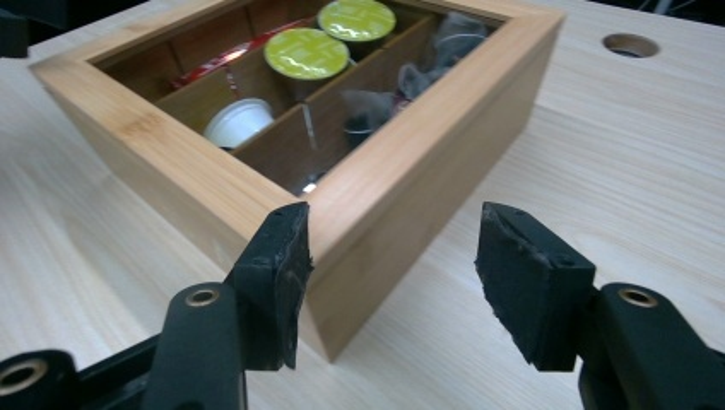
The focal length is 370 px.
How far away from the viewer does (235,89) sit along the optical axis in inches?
9.41

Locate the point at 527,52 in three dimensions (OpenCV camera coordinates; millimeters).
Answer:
(92, -85, 204)

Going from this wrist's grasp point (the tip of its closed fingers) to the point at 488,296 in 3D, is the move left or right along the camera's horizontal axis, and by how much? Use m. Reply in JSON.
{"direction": "right", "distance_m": 0.023}

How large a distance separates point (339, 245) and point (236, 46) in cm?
21.6

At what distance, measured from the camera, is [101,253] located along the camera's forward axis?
0.764 ft

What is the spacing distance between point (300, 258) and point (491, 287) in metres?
0.048

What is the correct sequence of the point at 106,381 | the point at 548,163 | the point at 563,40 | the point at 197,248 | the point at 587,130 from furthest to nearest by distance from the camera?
the point at 563,40 > the point at 587,130 > the point at 548,163 > the point at 197,248 > the point at 106,381

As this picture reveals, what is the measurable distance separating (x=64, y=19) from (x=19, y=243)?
0.489ft

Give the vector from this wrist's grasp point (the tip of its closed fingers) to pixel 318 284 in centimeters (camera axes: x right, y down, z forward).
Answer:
(-2.4, 1.9, 1.6)

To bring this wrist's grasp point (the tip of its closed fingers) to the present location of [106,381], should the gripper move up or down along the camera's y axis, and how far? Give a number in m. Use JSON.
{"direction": "down", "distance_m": 0.021}

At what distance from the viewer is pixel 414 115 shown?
16.9 centimetres

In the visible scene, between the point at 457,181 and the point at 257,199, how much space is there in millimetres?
117

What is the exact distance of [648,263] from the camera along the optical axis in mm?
208

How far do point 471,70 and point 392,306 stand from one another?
0.130 meters

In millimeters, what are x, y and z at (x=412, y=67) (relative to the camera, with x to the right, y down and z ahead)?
(33, -89, 239)

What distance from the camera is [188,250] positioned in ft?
0.759

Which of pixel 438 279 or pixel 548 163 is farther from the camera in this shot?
pixel 548 163

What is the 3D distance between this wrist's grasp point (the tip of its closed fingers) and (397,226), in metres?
0.054

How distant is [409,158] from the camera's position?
0.151m

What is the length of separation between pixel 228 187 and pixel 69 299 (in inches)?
5.94

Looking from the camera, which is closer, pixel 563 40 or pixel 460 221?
pixel 460 221

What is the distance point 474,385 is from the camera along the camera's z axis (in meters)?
0.173

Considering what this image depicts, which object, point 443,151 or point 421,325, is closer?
point 443,151

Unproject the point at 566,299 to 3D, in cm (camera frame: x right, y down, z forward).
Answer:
(3.9, 1.8, 6.9)

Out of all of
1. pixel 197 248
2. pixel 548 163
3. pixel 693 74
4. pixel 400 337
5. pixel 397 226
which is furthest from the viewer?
pixel 693 74

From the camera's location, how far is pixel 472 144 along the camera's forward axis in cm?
19.9

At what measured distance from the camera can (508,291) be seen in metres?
0.084
